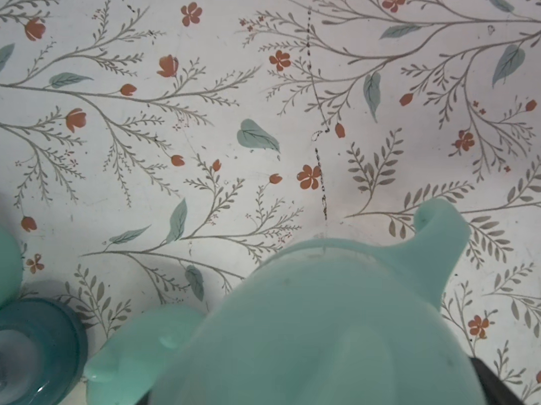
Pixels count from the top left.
**Need depth of point (416, 204) from the camera. Roughly is fine. Answer in a sentence.**
The depth is 8 in.

**Is point (121, 221) in excess of 13 in from the lens?**
no

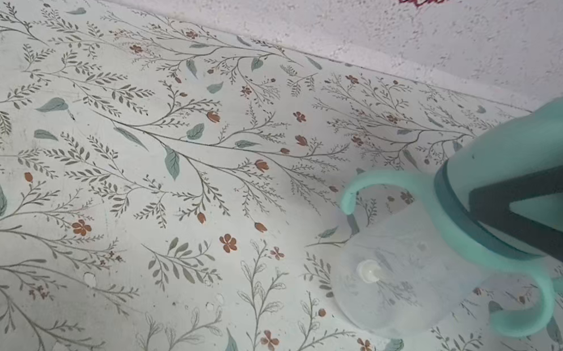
**Need depth of point (281, 142) from the camera. Roughly is fine. Answer in a sentence.**
The depth is 17 in.

**Is point (457, 138) in excess of 13 in from the lens?**
yes

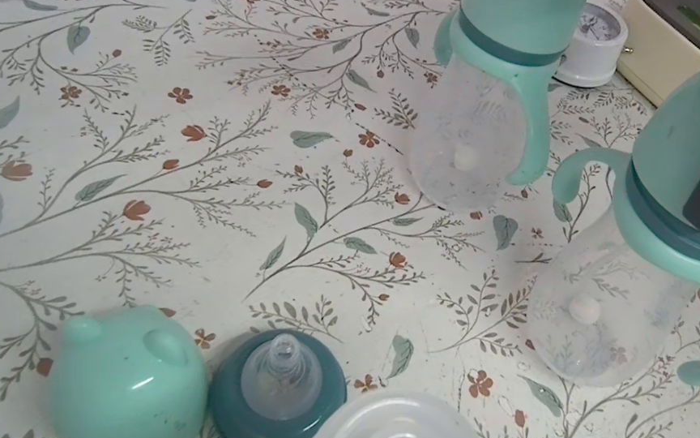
**Need depth of point (488, 134) from the camera. Roughly is fine. Answer in a sentence.**
The depth is 13 in.

**Is point (382, 121) in excess of 40 in from the lens?**
no

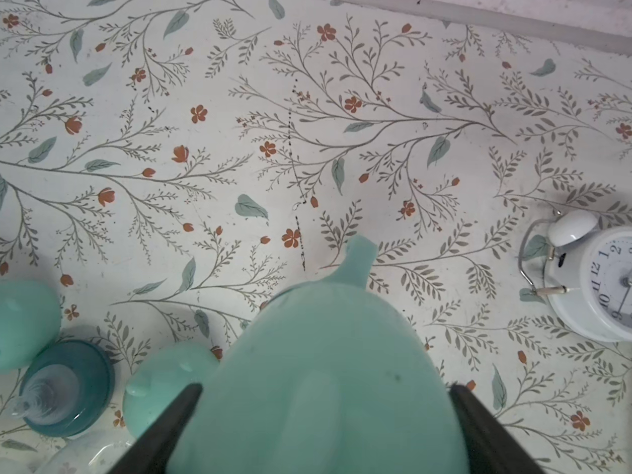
**Need depth of point (378, 196) from the camera. Roughly is fine. Answer in a sentence.**
The depth is 12 in.

**Is point (9, 402) in excess of 7 in from the lens?**
yes

